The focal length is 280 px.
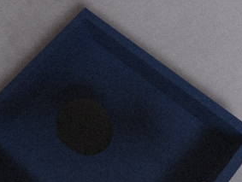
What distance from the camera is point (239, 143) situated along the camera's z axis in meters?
0.21

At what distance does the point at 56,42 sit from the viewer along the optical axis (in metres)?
0.24

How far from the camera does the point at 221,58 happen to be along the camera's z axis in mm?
262

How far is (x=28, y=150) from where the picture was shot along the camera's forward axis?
244mm

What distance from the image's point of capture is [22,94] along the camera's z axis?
0.24 meters

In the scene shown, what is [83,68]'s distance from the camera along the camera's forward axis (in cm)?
26.7

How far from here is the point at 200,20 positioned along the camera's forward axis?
277mm

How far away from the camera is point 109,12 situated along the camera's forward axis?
11.36 inches
